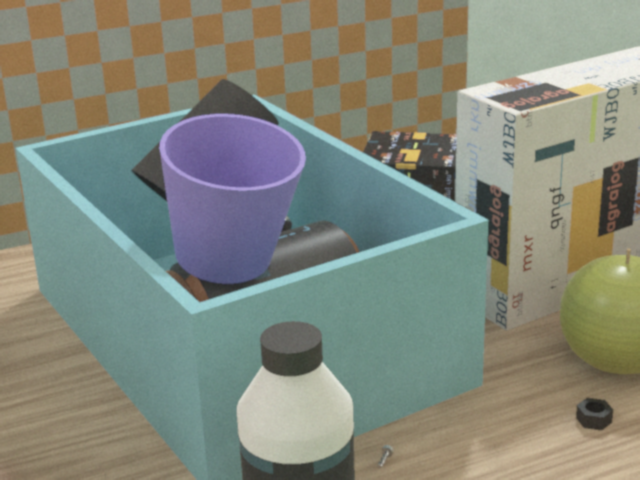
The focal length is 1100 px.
Which has more distance from the camera: the bottle @ column 295, row 412 or the cup @ column 223, row 215? cup
At what distance from the camera does the surface at column 266, row 424 appear, in centimetres? A rough figure will do. Leave out the unit. 53
How far is the cup @ column 223, row 215 away from the nut @ column 594, row 414, in centimetres? A rough figure will do. Leave out the unit. 26
More than 200 cm between the camera and the surface at column 470, row 65? yes
The nut @ column 594, row 414 is how far from the camera, in centimetres? A rough figure will do. Leave out the unit. 68
How far into the scene is the surface at column 87, row 117, counting from the camera, in centimetres? A rough figure will do. Leave out the unit. 116
How far back from the lens is the surface at column 22, row 148, in centimetres? A rough figure will do. Leave out the unit. 81
